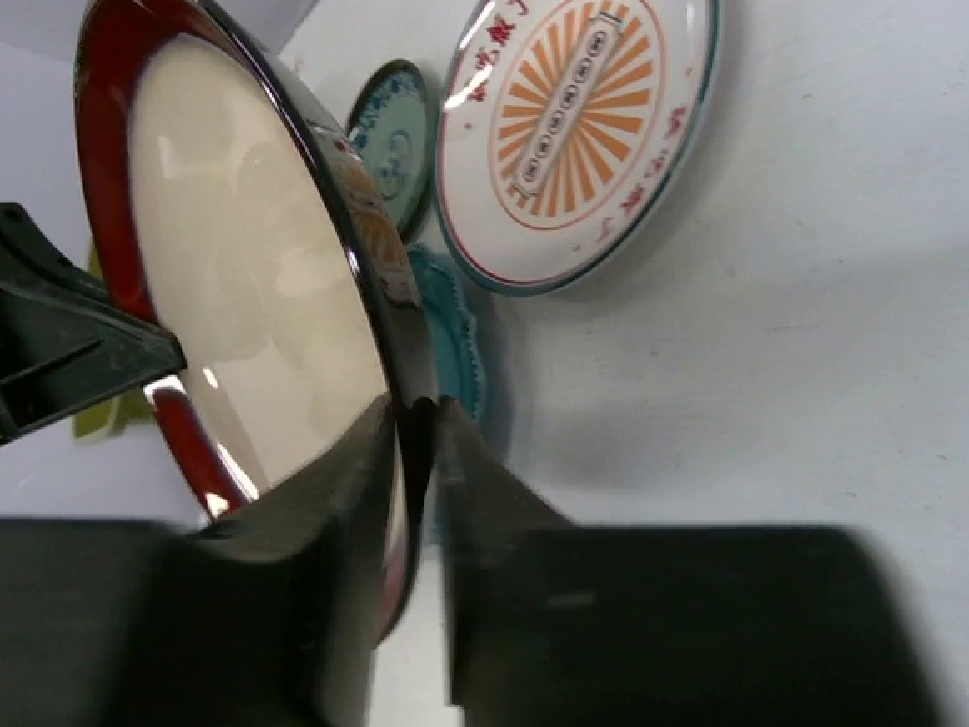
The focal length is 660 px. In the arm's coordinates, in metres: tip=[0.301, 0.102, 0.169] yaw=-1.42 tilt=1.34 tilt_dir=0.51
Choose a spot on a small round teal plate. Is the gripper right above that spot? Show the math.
Small round teal plate: pixel (394, 114)
Going straight down, the gripper lands at: (784, 447)
Offset right in the image ≈ -0.262 m
Offset up in the image ≈ 0.271 m
Image right, in the arm's axes = (cos(yaw), sin(yaw)) = (cos(-1.42), sin(-1.42)) = (0.150, -0.989)
Image up, in the arm's axes = (-sin(yaw), cos(yaw)) = (0.989, 0.150)
Move = offset right · image right + offset up · image up = -0.262 · (0.150, -0.989) + 0.271 · (0.989, 0.150) = (0.229, 0.300) m
Goal = tip + move = (0.301, 0.102) + (0.229, 0.300) = (0.530, 0.402) m
Length of the move = √(0.229² + 0.300²) = 0.377 m
Lined up (within 0.02 m)? 0.377 ≥ 0.02, so no
